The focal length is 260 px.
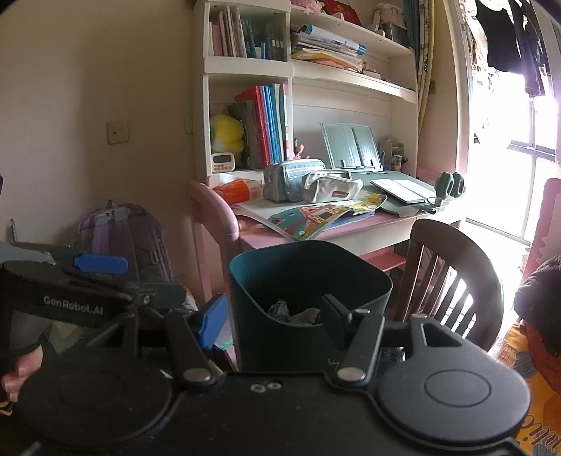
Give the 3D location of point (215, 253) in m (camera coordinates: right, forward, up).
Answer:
(-0.247, 1.061, -0.058)

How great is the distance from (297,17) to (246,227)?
2.739 ft

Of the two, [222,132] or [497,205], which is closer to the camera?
[222,132]

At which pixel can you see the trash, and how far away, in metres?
(310, 316), 0.537 metres

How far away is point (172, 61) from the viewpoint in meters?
0.744

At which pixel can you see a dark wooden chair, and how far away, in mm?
(452, 281), 461 mm

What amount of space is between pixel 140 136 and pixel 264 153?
1.522ft

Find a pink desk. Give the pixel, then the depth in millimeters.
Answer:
[351, 228], 601 millimeters

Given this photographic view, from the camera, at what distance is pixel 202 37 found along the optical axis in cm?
61.0

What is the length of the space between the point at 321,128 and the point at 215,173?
1.631 feet

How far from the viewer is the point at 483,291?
32.9 cm

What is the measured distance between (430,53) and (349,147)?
754 mm

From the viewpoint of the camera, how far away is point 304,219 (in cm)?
56.9

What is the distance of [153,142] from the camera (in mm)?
828

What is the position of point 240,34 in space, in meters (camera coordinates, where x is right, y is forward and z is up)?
(-0.114, 0.644, 0.656)

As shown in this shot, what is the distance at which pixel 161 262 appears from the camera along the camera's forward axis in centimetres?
82.7

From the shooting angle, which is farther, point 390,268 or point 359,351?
point 390,268

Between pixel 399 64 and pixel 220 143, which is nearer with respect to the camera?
pixel 220 143

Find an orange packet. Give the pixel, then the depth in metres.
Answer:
[238,189], 0.717 metres

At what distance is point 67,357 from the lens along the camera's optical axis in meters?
0.050

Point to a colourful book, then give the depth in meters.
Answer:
[316, 214], 0.580 meters

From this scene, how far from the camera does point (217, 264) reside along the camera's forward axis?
3.543ft

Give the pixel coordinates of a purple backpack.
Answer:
[123,239]
